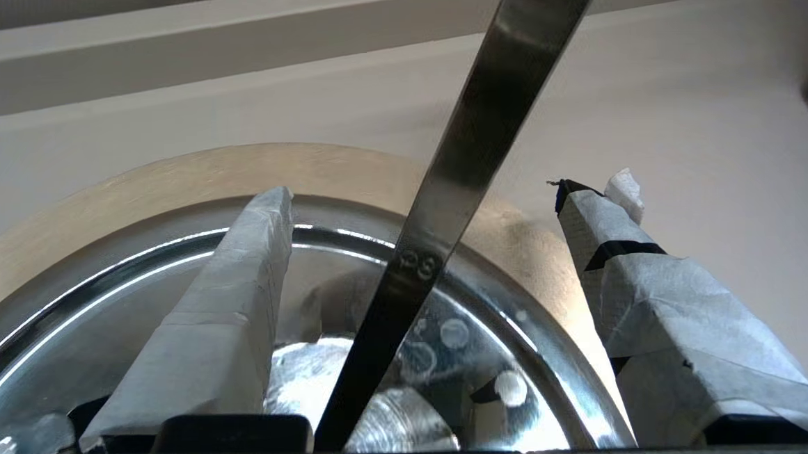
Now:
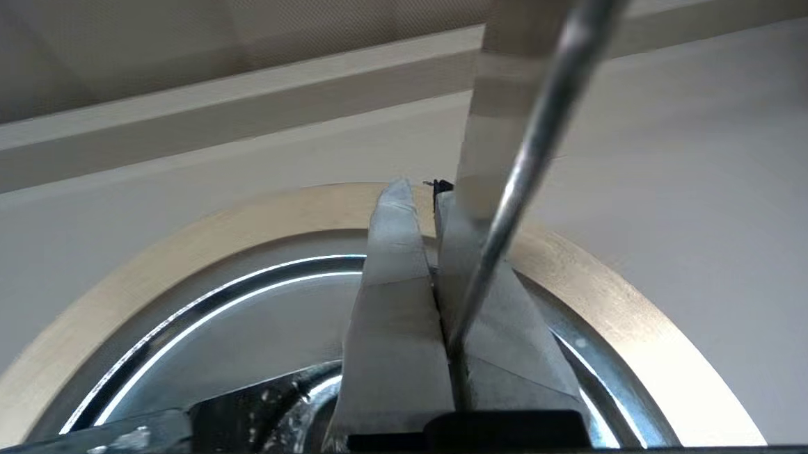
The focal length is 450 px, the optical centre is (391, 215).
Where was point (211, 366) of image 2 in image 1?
[107, 354]
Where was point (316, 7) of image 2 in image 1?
out of view
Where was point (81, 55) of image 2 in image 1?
out of view
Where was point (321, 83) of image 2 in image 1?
[253, 23]
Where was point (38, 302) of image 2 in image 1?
out of view
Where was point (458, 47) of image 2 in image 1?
out of view
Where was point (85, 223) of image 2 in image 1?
out of view
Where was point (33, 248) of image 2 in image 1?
out of view
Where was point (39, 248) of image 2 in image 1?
out of view
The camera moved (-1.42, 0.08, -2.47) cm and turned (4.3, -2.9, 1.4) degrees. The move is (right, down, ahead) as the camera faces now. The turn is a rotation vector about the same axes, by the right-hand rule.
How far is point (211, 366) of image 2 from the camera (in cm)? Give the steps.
Match in image 1: (107, 354)
Lens distortion: small
Corrected for the turn = (107, 354) rotated by (-4.3, 2.9, -1.4) degrees = (135, 394)
Disparity in x = 135 - 211 = -76 px
Pixels from centre = 135 - 391 = -256 px
Depth = (focal length · move right - pixels from centre · move ahead) / disparity = (450 · (-1.42) - (-256) · (-2.47)) / (-76) = (-639 - 632.32) / (-76) = -1271.32 / (-76) = 16.7 cm
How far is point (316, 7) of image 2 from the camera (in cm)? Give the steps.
Match in image 1: out of view, so can't triangulate
Depth by eye ≈ 20.1 cm
